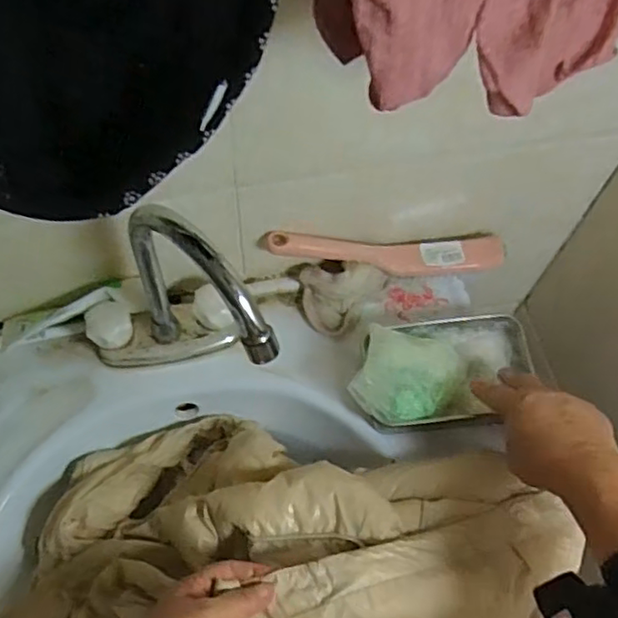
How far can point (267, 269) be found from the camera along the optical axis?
66.9 cm

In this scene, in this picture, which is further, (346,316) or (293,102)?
(346,316)

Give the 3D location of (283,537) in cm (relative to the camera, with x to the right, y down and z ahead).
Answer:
(-1.9, 17.8, 48.7)

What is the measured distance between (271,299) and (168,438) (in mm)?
173

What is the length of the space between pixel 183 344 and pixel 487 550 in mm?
322

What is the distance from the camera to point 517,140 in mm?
588

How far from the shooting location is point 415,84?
32.0 centimetres

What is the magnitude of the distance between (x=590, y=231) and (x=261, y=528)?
0.430 m

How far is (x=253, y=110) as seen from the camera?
48.5 cm

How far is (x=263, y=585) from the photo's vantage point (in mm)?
430

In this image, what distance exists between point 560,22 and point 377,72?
0.281 ft

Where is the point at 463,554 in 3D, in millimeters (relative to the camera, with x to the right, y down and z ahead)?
(117, 185, 476)

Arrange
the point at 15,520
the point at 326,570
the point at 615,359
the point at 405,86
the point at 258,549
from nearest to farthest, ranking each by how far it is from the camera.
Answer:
the point at 405,86 → the point at 326,570 → the point at 258,549 → the point at 15,520 → the point at 615,359

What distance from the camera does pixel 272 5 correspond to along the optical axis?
0.270 meters

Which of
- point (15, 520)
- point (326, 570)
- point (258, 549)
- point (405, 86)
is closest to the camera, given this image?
point (405, 86)

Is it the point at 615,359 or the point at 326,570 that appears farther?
the point at 615,359

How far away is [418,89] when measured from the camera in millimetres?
325

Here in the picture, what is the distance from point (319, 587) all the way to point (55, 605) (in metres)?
0.214

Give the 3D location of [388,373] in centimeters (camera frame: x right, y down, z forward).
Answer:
(6.7, 5.6, 55.2)

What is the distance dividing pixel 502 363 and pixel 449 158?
7.48 inches

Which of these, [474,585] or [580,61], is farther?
[474,585]

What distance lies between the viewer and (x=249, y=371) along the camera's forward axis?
2.061 feet

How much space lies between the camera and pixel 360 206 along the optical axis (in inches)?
24.43
